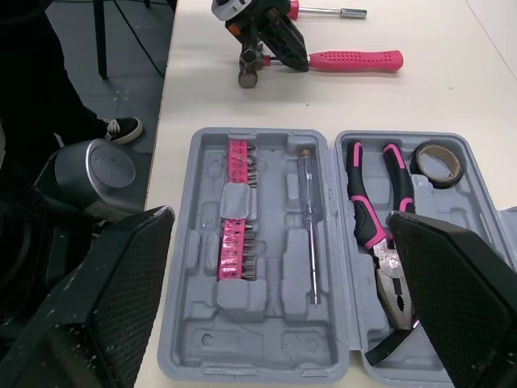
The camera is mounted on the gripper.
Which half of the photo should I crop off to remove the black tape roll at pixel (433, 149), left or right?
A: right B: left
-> A
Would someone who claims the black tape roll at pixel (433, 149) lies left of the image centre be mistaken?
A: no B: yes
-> B
